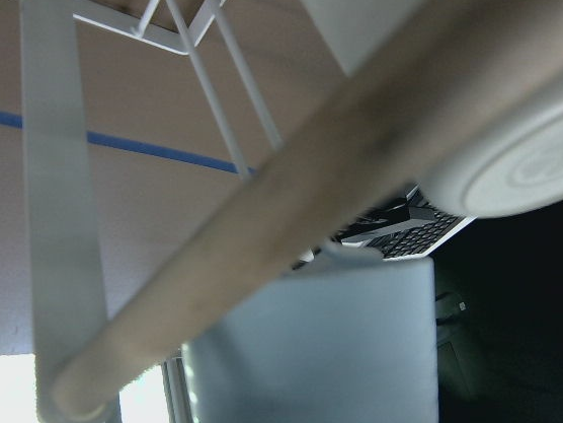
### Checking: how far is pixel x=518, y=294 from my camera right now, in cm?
44.6 centimeters

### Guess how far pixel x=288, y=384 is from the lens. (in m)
0.106 meters

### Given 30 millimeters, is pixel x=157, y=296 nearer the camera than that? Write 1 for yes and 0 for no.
0

